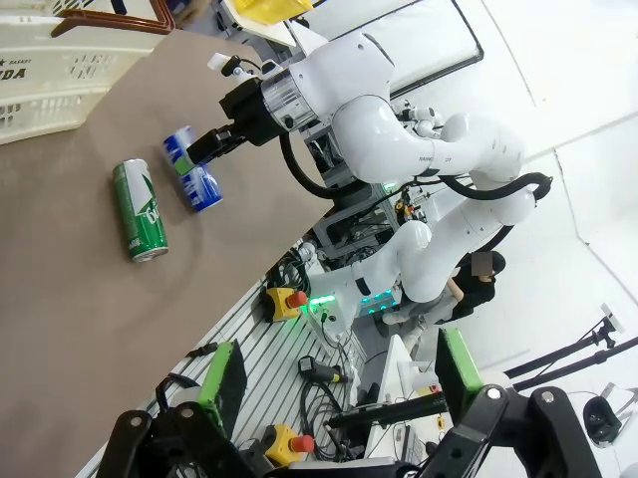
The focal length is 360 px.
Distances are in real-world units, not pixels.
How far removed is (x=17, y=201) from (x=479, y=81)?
446.0cm

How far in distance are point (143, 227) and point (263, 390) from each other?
506 millimetres

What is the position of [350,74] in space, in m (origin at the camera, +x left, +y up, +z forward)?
(-0.040, 0.225, 0.439)

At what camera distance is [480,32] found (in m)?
3.408

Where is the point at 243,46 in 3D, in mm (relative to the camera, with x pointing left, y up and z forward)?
(236, 613, 983)

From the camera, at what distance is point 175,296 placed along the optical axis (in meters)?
0.482

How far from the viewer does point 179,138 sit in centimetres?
51.1

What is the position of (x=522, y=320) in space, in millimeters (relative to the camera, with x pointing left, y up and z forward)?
(-2298, -855, 3598)

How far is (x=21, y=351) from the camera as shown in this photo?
260 millimetres

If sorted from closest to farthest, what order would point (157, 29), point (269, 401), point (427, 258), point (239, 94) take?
1. point (157, 29)
2. point (239, 94)
3. point (269, 401)
4. point (427, 258)

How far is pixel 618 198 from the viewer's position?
3.610 m

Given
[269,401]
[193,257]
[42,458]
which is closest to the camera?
[42,458]

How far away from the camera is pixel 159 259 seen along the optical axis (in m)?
0.477

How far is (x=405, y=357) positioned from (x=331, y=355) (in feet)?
1.320

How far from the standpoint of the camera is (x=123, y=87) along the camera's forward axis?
1.644 ft

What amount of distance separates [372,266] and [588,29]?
178.36 inches

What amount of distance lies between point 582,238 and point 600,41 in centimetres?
263.1

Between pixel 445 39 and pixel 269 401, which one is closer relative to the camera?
pixel 269 401

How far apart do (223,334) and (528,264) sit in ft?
15.537

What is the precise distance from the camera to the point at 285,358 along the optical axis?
880mm

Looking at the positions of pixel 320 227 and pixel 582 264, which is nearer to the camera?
pixel 320 227

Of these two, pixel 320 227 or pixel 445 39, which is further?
pixel 445 39

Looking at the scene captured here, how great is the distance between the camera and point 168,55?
0.638 meters
